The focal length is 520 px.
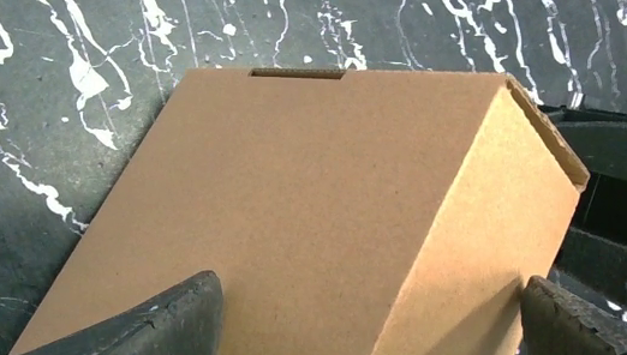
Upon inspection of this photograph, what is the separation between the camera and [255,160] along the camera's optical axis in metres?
0.17

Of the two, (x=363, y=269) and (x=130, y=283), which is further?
(x=130, y=283)

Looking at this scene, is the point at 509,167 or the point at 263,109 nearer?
the point at 509,167

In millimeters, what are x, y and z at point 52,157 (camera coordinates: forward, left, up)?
(269, 125, 9)

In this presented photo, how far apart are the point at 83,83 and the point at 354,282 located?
21.0 cm

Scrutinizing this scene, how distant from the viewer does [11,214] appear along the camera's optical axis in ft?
0.85

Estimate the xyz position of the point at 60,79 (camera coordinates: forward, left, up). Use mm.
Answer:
(272, 122, 47)

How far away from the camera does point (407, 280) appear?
4.40 inches

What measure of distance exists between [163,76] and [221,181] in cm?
13.7

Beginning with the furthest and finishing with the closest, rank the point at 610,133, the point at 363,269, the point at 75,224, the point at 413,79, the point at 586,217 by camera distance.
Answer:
the point at 75,224 > the point at 586,217 > the point at 610,133 > the point at 413,79 > the point at 363,269

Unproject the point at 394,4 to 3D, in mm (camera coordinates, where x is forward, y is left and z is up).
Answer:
(353, -56, 116)

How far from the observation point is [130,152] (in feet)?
0.93

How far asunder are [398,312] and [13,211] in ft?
0.72

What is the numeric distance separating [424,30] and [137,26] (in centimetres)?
18.6

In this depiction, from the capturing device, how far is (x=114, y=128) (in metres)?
0.28

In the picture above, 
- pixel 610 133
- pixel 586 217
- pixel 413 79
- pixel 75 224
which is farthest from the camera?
pixel 75 224

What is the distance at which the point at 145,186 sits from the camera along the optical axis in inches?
8.29

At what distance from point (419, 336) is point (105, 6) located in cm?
24.4

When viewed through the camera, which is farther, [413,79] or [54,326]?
[54,326]

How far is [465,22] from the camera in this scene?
0.38 m

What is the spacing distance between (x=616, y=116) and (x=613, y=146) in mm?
32

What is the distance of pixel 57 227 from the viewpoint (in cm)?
26.8

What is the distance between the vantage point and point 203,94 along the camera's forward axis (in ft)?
0.74
